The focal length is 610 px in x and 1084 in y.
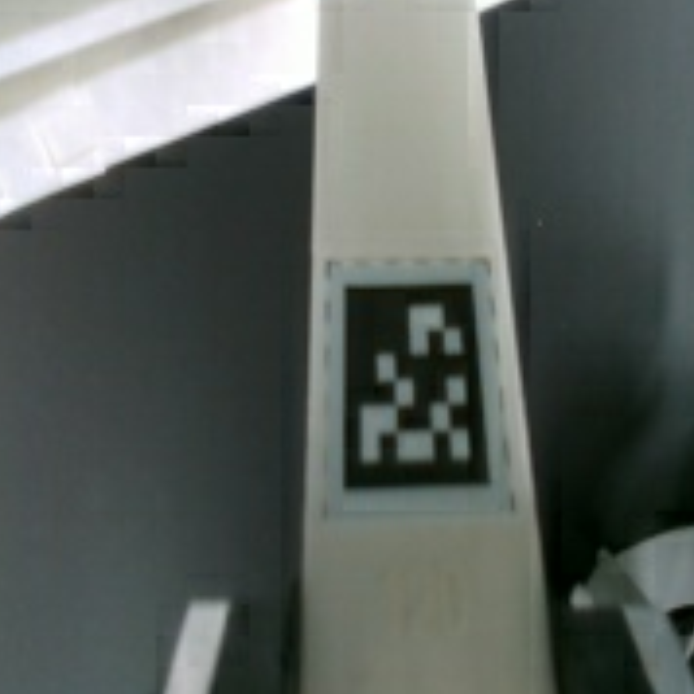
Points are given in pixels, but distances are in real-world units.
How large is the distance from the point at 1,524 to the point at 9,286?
110 mm

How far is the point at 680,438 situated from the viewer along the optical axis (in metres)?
0.385

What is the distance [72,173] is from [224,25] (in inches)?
2.44

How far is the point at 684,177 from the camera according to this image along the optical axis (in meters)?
0.284

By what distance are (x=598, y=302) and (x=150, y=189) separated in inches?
8.76

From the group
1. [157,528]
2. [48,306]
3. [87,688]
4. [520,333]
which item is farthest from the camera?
[87,688]

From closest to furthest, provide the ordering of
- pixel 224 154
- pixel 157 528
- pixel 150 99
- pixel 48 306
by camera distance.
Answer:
pixel 150 99 → pixel 224 154 → pixel 48 306 → pixel 157 528

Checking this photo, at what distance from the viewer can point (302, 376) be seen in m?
0.319

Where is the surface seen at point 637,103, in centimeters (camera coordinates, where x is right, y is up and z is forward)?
(12.6, 6.0, 26.1)

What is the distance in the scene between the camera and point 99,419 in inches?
12.46

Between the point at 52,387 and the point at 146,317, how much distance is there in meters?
0.053

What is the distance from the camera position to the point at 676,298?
323mm

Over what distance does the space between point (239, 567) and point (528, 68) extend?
0.248 meters

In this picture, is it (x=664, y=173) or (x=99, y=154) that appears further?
(x=664, y=173)

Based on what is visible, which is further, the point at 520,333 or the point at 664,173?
the point at 520,333

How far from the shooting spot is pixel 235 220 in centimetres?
26.8

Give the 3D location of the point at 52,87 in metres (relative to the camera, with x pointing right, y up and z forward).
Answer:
(-0.092, 0.046, 0.199)

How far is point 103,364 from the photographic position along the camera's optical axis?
0.983 ft

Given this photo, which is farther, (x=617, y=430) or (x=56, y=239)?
(x=617, y=430)

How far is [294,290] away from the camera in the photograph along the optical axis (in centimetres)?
29.0

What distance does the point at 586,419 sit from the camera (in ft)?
1.195

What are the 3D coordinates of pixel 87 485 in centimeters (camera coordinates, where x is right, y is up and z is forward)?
(-13.8, -4.1, 34.0)
